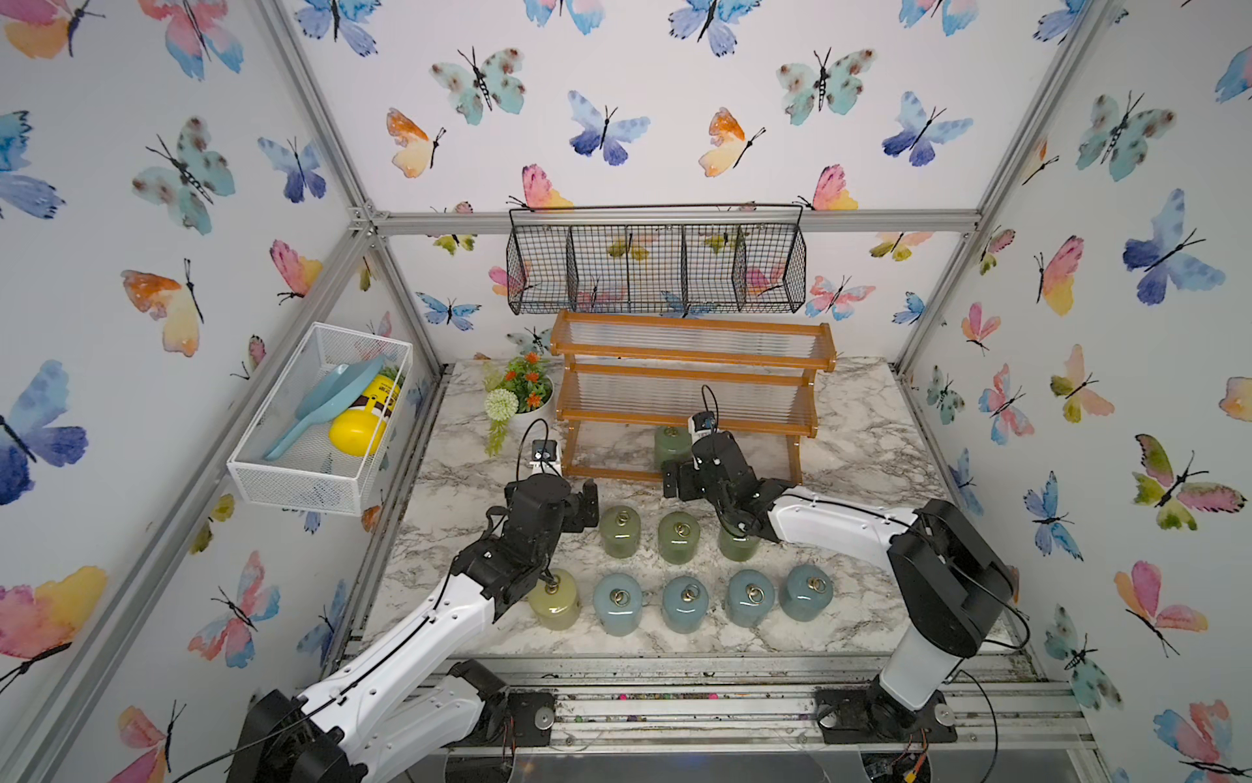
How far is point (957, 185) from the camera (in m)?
0.921
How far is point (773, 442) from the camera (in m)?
1.087
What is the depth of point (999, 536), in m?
0.998
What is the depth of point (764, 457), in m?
1.072
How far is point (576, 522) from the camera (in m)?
0.734
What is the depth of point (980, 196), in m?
0.934
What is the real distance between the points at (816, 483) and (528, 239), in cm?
76.5
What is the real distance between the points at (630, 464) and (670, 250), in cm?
45.0
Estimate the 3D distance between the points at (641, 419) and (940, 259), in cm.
72.0
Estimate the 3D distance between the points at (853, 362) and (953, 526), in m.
0.830
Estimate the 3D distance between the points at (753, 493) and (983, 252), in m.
0.739
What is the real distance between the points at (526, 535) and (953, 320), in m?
1.022
